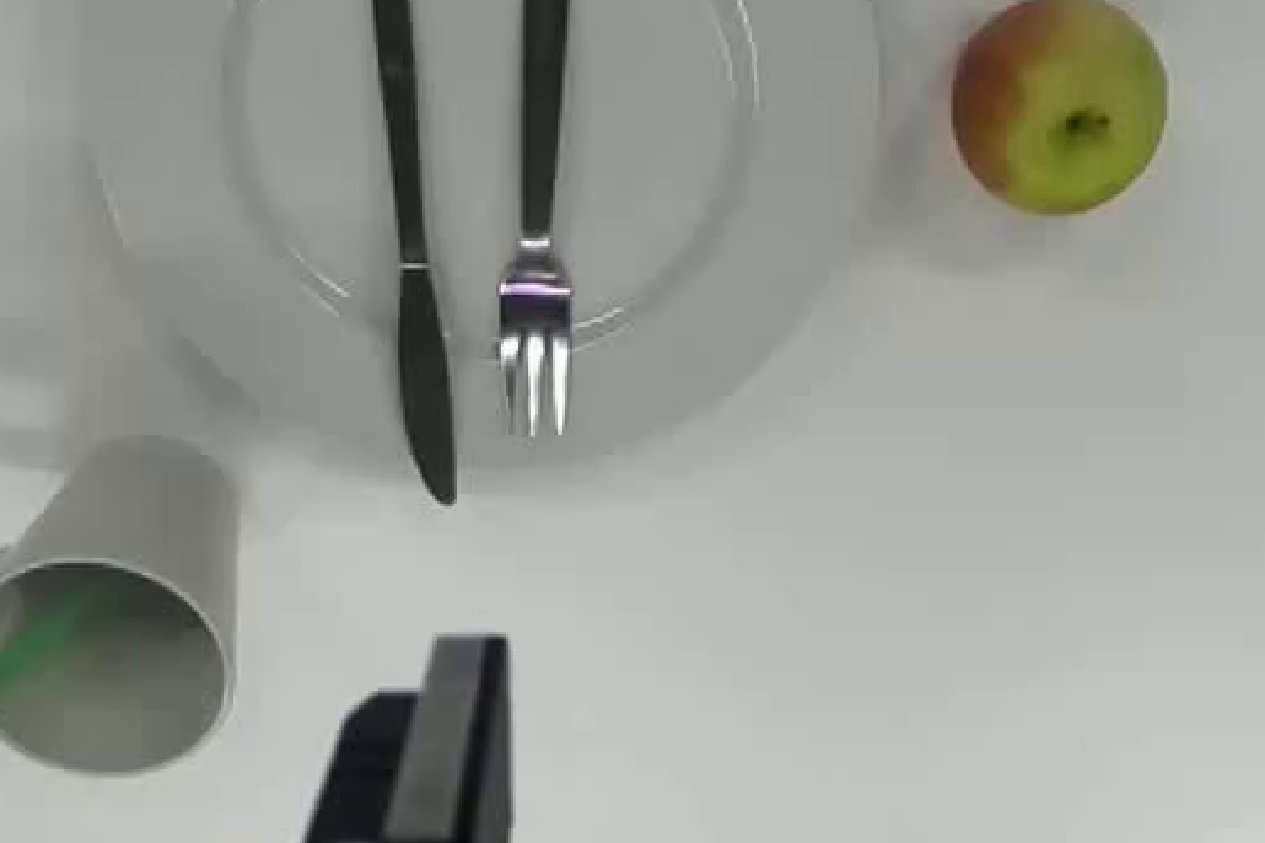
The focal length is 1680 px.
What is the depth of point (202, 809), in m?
0.703
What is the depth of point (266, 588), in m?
0.652
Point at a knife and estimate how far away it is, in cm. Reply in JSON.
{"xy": [401, 151], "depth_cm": 56.1}
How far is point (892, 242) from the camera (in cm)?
59.6
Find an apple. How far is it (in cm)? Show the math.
Position in the image: (1057, 109)
Edges: (949, 104), (1167, 104)
Span in pixels = 1167 − 949 = 218 px
Physical span ≈ 6.8 cm
Distance from the camera = focal length × physical span / span in pixels = 1680 × 6.8 / 218 = 52.4 cm
